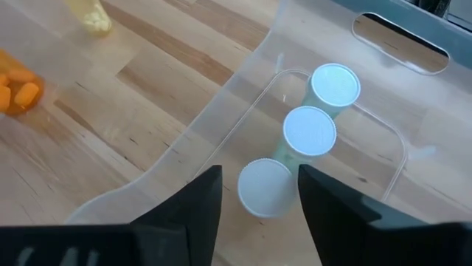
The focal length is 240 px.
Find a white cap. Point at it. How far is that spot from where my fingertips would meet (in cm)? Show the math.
Where the fingertips would meet: pixel (265, 173), depth ≈ 10.9 cm
White cap: pixel (266, 182), depth ≈ 9.6 cm
Forward = object depth - fingertip depth = 9.6 - 10.9 = -1.3 cm
Right of the fingertips ≈ -0.1 cm
Down from the fingertips ≈ 0.1 cm
Distance = √(forward² + right² + down²) = √((-1.3)² + (-0.1)² + 0.1²) = 1.3 cm
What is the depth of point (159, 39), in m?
0.209
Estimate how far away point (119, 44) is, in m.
0.205
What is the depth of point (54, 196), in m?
0.165
